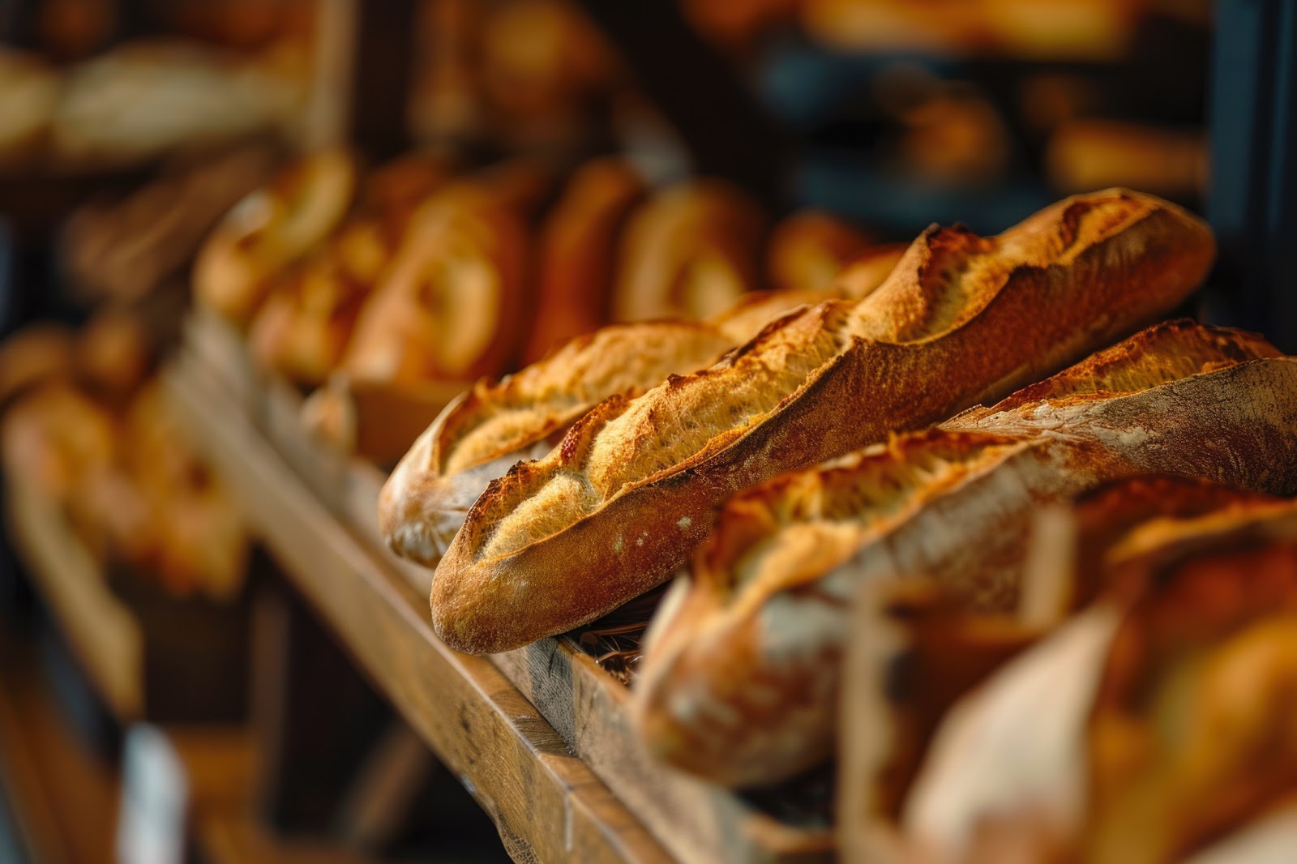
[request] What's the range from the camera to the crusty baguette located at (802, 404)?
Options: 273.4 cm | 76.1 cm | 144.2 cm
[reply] 76.1 cm
